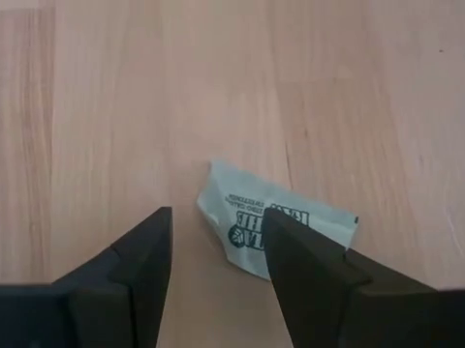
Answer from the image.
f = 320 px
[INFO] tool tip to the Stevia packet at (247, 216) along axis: 0.4 in
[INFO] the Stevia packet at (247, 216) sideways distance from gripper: 0.4 in right
